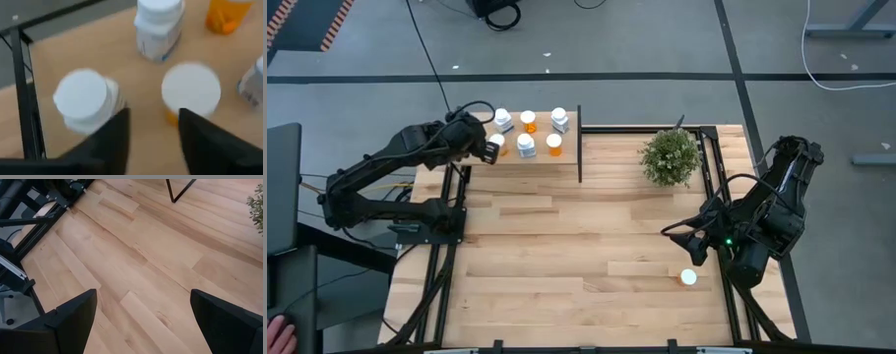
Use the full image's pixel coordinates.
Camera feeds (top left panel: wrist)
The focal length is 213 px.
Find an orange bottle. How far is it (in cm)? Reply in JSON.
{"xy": [191, 91], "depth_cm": 16.2}
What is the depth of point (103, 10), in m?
1.56
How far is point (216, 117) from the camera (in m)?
0.22
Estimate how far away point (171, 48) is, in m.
0.23
